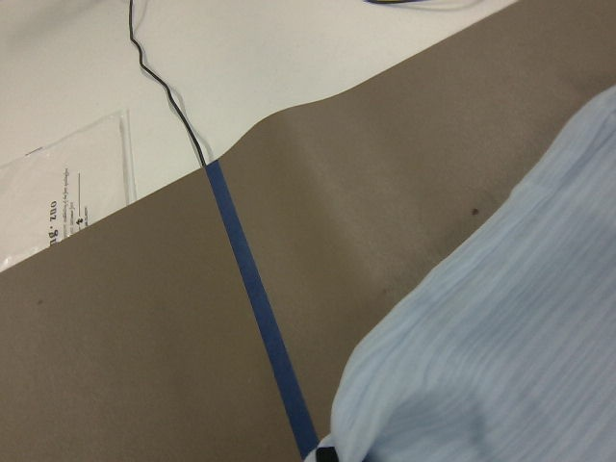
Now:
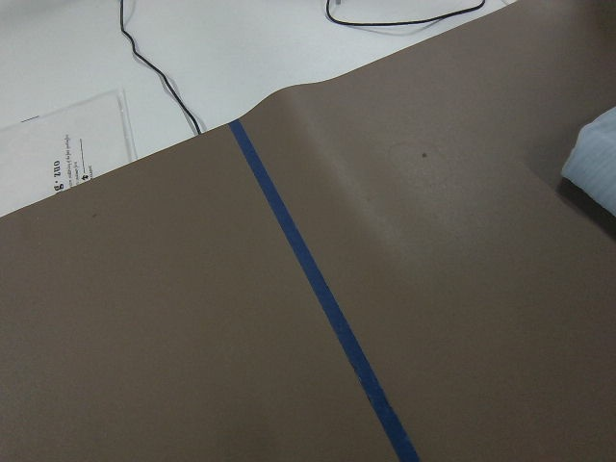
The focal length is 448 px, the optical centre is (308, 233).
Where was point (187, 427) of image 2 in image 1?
out of view
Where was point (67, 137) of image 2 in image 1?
[66, 171]
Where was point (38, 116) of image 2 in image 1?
[41, 148]
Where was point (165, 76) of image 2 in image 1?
[171, 91]
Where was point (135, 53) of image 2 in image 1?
[141, 65]
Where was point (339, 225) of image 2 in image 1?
[339, 330]
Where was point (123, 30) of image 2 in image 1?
[132, 38]
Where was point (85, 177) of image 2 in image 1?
[79, 221]
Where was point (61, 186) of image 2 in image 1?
[55, 232]
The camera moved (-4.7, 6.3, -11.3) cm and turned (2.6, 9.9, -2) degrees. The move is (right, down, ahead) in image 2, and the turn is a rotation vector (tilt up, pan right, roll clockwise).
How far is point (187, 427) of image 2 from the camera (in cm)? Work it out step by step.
Same point in image 1: out of view, so can't triangulate
Estimated depth ≈ 26.9 cm
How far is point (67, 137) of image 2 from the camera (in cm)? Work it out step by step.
Same point in image 1: (66, 171)
Lens distortion: small
Without the rotation = (66, 171) rotated by (-2.6, -9.9, 2) degrees = (-41, 175)
Disparity in x = -41 - 67 = -108 px
Pixels from centre = -41 - 308 = -349 px
Depth = (focal length * move right - pixels from centre * move ahead) / disparity = (448 * (-4.7) - (-349) * (-11.3)) / (-108) = (-2105.6 - 3943.7) / (-108) = -6049.3 / (-108) = 56.0 cm
